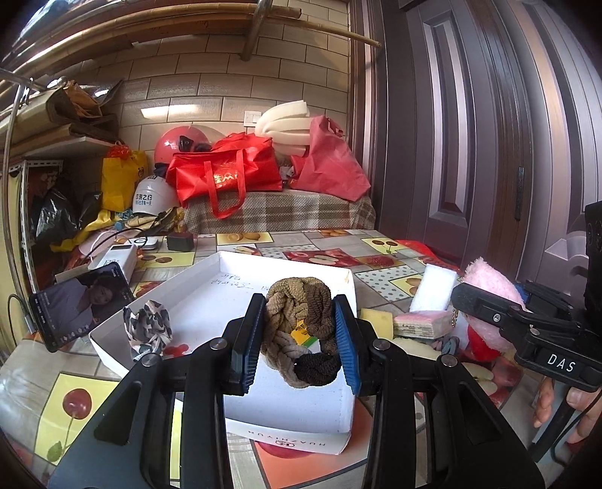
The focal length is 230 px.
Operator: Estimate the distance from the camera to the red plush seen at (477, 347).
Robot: 20.1 cm
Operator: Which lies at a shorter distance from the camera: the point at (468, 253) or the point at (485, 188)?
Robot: the point at (485, 188)
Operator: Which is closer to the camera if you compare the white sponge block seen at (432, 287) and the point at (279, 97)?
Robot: the white sponge block seen at (432, 287)
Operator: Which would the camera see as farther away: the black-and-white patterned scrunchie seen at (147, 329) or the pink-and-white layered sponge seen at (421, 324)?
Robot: the pink-and-white layered sponge
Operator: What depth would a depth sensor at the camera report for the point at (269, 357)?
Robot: 10.3 cm
